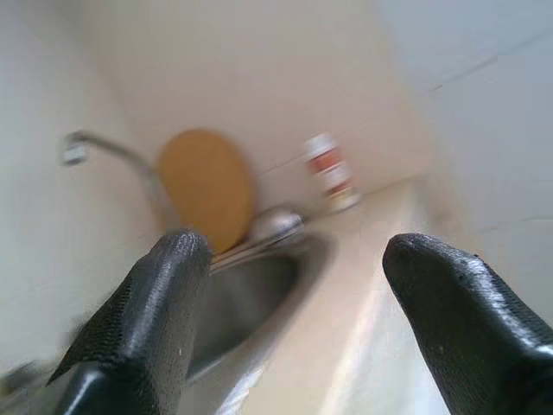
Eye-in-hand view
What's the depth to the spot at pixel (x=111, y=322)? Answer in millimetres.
I'd estimate 61 mm.
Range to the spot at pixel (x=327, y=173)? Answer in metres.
The depth is 0.65 m.
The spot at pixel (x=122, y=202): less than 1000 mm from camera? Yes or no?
Yes
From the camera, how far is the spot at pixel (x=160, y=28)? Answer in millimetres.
Maybe 819 mm.
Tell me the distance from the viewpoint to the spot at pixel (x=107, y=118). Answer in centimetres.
I'd estimate 85 cm.
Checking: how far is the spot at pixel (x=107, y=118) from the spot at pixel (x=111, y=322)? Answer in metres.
Somewhere around 0.91 m.
